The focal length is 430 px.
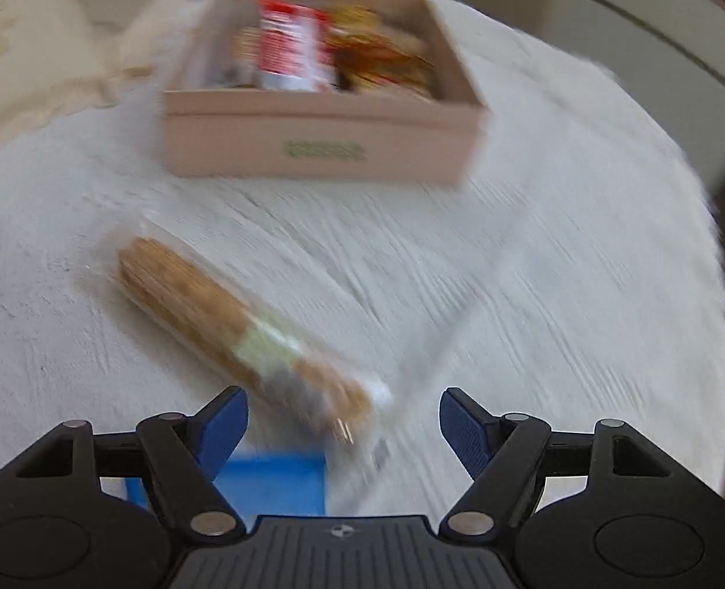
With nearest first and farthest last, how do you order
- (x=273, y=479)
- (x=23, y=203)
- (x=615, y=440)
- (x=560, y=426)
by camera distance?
(x=615, y=440), (x=273, y=479), (x=560, y=426), (x=23, y=203)

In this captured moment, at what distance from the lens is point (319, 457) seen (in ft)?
0.631

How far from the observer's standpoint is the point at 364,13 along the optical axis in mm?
317

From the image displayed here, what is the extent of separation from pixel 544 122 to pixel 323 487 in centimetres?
35.7

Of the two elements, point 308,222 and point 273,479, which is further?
point 308,222

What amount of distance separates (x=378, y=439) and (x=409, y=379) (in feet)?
0.118

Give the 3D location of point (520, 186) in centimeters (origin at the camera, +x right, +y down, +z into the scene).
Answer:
(12.0, -8.1, 30.8)

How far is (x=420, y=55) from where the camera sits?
1.076ft

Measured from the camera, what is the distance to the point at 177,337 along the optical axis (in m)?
0.209

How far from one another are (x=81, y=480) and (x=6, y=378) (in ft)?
0.630

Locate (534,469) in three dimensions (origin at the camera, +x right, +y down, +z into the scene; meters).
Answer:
(0.032, 0.032, 0.072)

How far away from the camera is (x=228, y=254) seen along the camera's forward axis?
0.242 metres

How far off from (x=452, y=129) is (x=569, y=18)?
1.077 m

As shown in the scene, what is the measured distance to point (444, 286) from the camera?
0.826ft

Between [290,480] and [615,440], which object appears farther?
[290,480]

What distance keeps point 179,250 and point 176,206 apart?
36 mm

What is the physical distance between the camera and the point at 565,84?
0.412 metres

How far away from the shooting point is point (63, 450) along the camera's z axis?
0.070 m

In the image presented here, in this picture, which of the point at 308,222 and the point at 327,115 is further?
the point at 308,222

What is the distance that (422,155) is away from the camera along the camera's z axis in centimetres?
26.5

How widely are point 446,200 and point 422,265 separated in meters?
0.059

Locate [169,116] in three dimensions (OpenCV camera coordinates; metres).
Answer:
(-0.112, -0.104, 0.222)

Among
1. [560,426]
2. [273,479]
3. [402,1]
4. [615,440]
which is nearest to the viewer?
[615,440]
